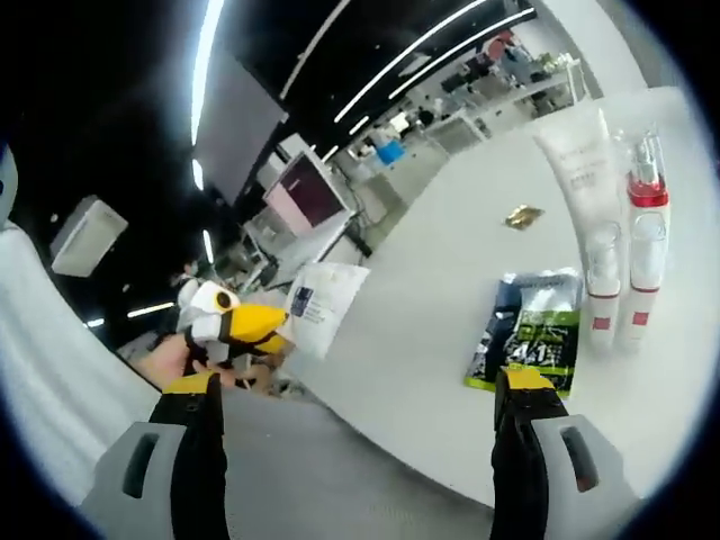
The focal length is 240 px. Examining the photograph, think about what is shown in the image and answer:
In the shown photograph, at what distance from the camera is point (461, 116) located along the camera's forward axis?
141.8 centimetres

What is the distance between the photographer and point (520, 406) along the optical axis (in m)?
0.061

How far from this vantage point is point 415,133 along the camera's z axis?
3.951 metres

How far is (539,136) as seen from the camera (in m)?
0.104

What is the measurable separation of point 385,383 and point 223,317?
221 mm

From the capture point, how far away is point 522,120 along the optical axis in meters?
1.495

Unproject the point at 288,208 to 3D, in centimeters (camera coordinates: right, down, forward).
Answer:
(-24.6, -22.4, 82.0)

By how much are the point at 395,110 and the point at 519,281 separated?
4832 millimetres

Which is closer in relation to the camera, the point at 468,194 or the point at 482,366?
the point at 482,366

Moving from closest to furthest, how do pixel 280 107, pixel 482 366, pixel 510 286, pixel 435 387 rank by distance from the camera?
1. pixel 482 366
2. pixel 435 387
3. pixel 510 286
4. pixel 280 107

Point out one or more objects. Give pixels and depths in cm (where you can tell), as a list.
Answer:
- black-and-green sachet (529, 339): 18.8 cm
- white table (429, 303): 36.3 cm
- small gold packet (523, 216): 33.7 cm
- white sachet (321, 303): 15.0 cm
- monitor (309, 191): 70.7 cm
- white tube (578, 169)

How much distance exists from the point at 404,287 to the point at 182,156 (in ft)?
10.595

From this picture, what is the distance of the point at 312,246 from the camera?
68.4 cm

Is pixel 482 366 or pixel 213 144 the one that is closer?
pixel 482 366

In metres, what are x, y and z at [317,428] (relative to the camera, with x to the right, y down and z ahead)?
(-0.056, 0.229, 0.288)

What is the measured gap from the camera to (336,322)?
0.452 ft

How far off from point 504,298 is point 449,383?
0.122 meters

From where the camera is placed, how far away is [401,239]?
0.662 metres
